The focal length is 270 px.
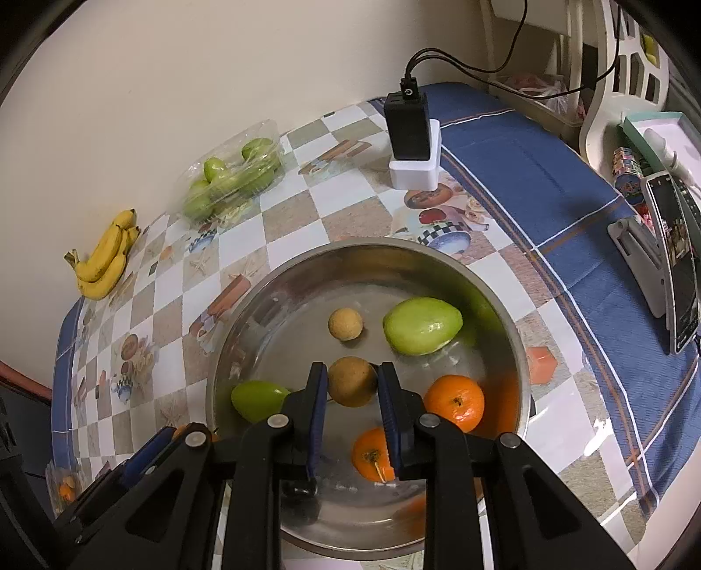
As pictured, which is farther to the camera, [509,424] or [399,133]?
[399,133]

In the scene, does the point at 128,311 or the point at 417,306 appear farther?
the point at 128,311

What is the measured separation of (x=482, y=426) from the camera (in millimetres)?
152

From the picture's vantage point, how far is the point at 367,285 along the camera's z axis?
0.736ft

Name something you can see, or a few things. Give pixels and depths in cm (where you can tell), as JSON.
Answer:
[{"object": "tan round fruit", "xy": [353, 382], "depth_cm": 12.6}, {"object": "stand", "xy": [645, 267]}, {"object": "green mango", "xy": [423, 325], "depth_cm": 16.8}, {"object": "bowl", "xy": [438, 254], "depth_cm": 18.7}, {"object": "white block", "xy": [415, 175], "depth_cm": 24.7}]

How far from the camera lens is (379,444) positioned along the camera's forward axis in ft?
0.474

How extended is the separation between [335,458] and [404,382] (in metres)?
0.078

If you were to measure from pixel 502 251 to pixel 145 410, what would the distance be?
1.410 feet

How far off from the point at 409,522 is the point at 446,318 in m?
0.142

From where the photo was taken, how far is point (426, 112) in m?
0.194

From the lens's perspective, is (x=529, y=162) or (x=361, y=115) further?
(x=361, y=115)

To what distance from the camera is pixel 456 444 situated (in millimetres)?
65

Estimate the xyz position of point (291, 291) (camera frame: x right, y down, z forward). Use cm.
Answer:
(-5.0, -0.9, 22.8)

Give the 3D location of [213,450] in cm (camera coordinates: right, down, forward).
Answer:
(-4.2, 4.6, 6.6)

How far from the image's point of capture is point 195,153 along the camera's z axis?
0.377 metres

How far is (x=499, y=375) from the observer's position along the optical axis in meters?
0.154

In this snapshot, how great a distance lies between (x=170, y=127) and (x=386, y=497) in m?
0.579

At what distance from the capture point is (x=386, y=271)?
0.708ft
